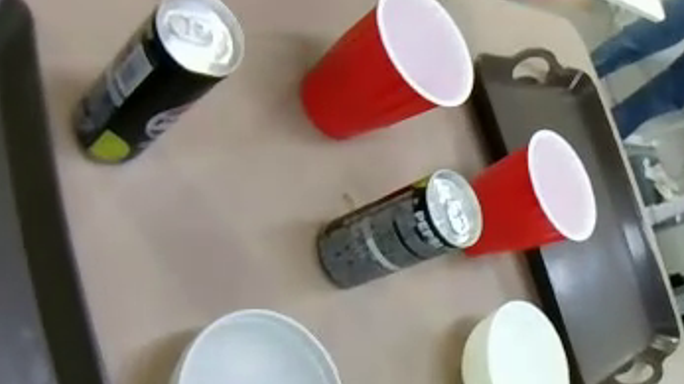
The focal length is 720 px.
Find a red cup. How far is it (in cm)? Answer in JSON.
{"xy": [401, 64], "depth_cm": 51.8}
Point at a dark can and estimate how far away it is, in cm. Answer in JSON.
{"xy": [186, 48], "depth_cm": 31.3}
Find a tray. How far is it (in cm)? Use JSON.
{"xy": [604, 290], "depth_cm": 87.0}
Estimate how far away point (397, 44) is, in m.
0.518
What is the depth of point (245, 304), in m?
0.475
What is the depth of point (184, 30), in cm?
31.3
